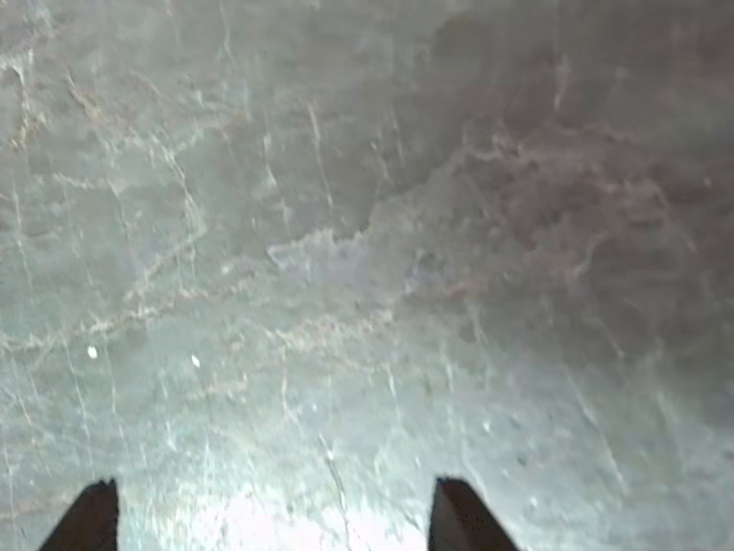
how far is pixel (669, 516) from pixel (55, 173) in real life
Answer:
19.0 cm.
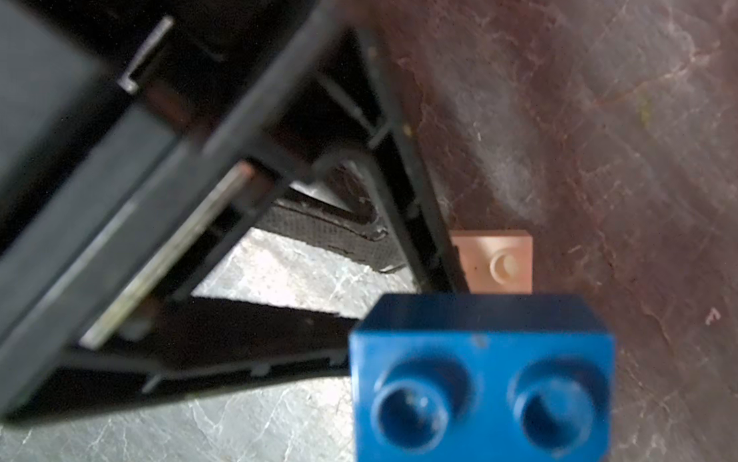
how far is the square blue brick located at (481, 446) from pixel (735, 267) in real life
Answer:
13.0 cm.
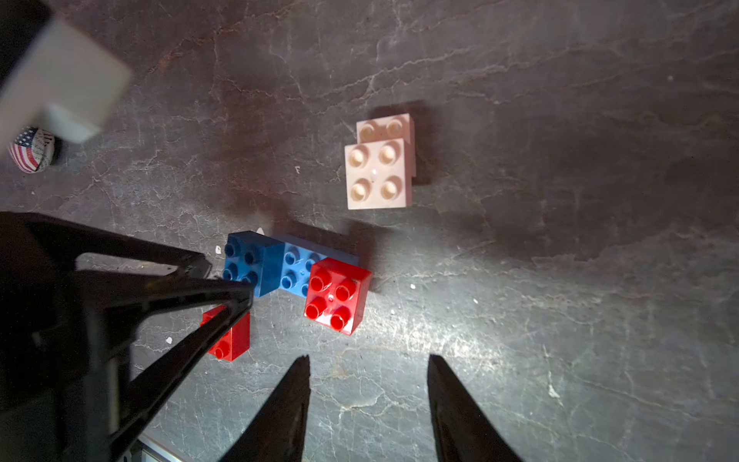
how far is the red brick located at (337, 295) from pixel (472, 356) in real life
Answer:
9.4 cm.
